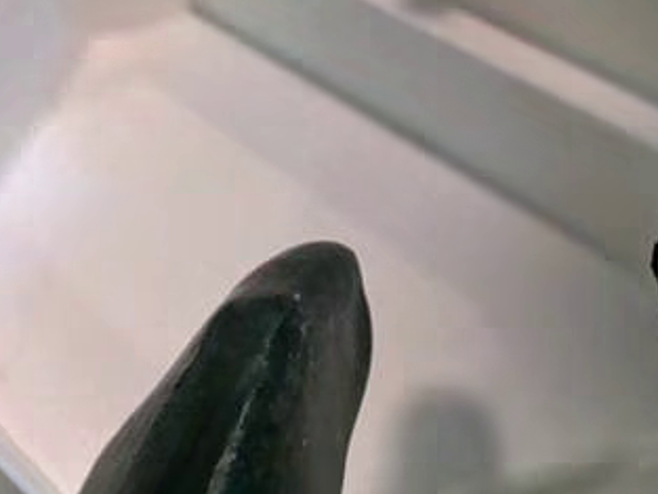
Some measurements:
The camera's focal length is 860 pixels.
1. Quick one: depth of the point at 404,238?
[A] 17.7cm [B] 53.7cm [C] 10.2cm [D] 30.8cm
A
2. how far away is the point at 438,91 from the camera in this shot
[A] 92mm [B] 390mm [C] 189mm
C
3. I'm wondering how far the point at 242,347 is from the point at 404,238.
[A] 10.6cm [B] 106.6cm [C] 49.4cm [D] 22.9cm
A
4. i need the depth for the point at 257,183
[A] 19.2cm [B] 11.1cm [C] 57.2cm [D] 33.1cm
A
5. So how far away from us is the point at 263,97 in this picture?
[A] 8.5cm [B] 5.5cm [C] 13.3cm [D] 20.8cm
D
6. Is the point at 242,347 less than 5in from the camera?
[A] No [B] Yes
B
